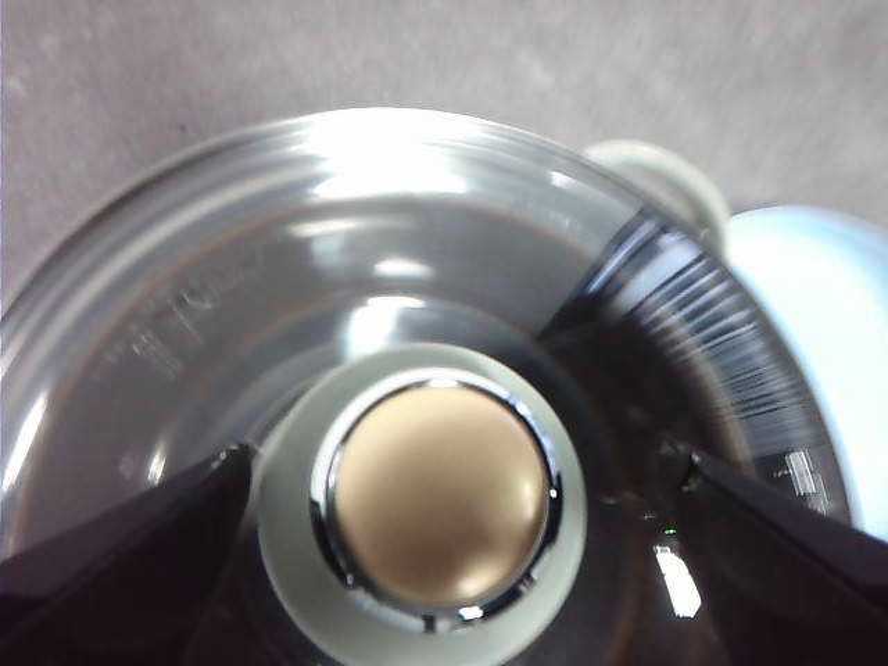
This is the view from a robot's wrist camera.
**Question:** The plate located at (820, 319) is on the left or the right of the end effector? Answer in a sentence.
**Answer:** Relative to my fingers, the plate located at (820, 319) is on my right.

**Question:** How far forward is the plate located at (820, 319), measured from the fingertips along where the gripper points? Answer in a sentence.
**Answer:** Ignoring sideways offset, the plate located at (820, 319) is ahead of the fingertips along the gripper's axis by 22.4 centimetres.

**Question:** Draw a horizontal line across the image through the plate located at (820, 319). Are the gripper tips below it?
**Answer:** Yes.

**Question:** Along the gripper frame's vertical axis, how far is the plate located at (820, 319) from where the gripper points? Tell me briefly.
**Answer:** Move 4.6 centimetres down.

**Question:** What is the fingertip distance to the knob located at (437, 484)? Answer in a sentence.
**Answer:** The knob located at (437, 484) lies roughly 1.8 centimetres from the fingertips.

